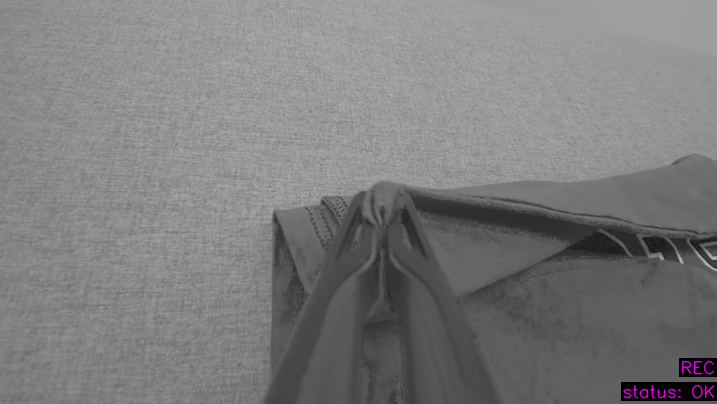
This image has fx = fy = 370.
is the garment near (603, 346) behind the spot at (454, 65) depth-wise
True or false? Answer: False
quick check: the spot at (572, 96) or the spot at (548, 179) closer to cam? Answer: The spot at (548, 179)
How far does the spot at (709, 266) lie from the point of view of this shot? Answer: 198 mm
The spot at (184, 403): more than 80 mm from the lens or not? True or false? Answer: True
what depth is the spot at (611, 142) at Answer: 246 mm
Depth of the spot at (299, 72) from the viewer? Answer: 224 mm
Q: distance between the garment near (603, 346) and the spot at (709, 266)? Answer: 103 mm
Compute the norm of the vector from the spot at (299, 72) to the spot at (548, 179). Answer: 163 mm
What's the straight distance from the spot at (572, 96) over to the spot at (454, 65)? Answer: 96 mm
